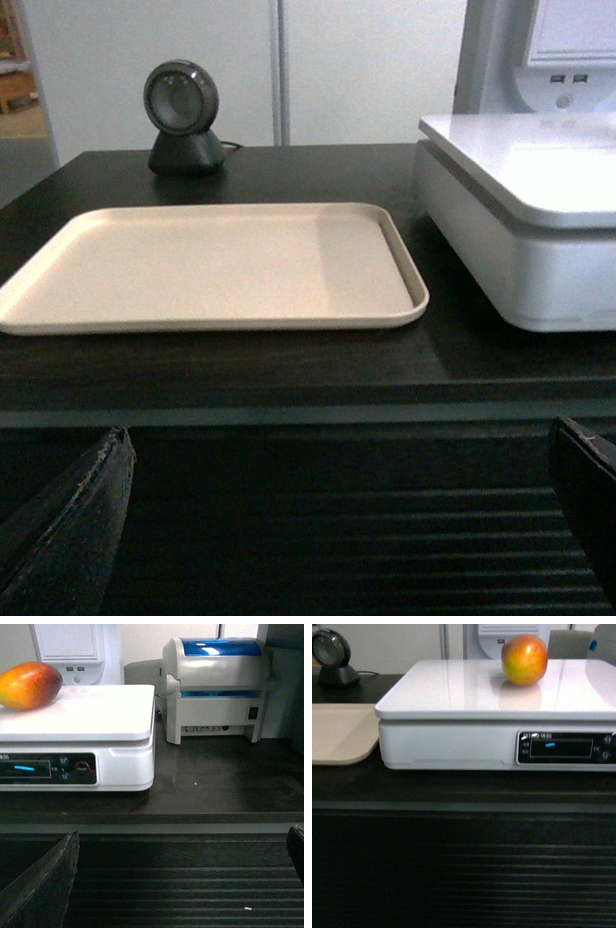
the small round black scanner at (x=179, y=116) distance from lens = 644 mm
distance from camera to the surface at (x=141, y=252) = 443 mm
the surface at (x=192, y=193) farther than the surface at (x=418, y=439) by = 288 mm
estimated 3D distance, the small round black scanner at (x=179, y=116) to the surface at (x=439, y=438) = 523 mm
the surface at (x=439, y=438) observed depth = 301 mm
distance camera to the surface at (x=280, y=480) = 313 mm
